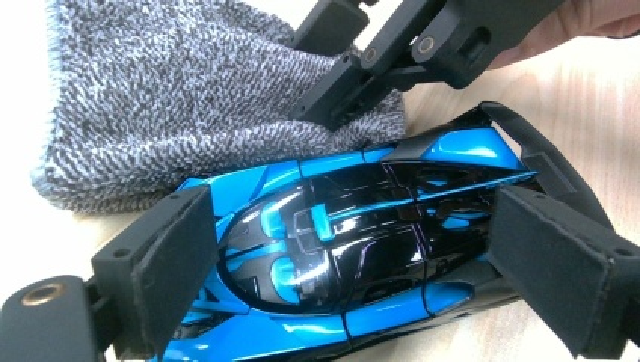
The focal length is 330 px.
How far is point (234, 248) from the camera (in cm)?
10.1
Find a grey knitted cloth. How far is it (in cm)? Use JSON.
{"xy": [180, 79], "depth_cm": 11.9}
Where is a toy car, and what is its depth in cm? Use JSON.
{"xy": [353, 267], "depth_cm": 9.2}
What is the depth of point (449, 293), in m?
0.096
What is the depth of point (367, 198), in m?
0.100
